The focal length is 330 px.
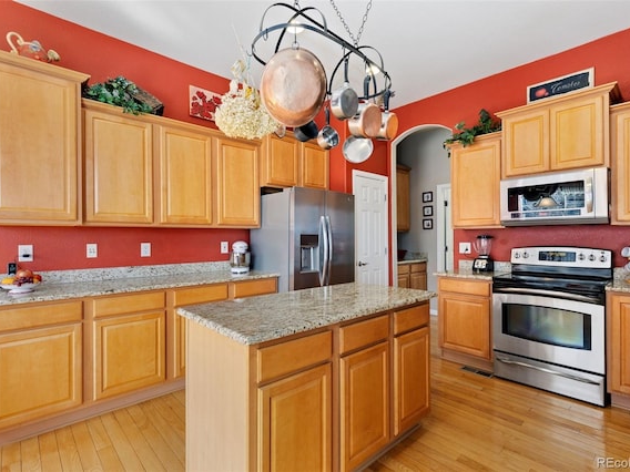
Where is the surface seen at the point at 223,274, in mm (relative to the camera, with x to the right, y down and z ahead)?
(-926, 388, 3374)

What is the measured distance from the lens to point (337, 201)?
379cm

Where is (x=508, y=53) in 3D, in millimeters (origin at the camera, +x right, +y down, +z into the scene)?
(1888, -1779, 3263)

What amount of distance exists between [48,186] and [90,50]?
1337mm

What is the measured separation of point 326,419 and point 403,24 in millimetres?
2966

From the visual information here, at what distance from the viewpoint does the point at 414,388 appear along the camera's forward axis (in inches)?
83.0

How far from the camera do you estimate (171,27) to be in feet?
9.21

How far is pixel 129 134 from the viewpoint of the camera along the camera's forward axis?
9.04 feet

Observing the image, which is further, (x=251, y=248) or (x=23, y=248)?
(x=251, y=248)

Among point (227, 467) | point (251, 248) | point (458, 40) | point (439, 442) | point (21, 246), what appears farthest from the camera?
point (251, 248)

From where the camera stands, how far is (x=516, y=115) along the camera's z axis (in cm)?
312

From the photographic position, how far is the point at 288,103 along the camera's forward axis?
1.54 metres

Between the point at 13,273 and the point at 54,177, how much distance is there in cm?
75

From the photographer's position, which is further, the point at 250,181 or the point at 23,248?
the point at 250,181

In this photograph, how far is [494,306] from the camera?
10.0ft

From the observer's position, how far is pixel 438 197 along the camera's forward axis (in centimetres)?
549

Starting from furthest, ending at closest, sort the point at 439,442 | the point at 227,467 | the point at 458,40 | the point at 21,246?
the point at 458,40, the point at 21,246, the point at 439,442, the point at 227,467

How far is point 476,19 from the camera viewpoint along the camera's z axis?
2.72 meters

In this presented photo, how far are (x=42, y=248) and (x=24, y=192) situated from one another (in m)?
0.55

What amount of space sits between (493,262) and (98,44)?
170 inches

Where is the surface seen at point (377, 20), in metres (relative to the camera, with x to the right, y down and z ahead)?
(0.51, -1.75, 2.71)

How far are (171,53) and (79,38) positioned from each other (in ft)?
2.41

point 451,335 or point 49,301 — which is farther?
point 451,335
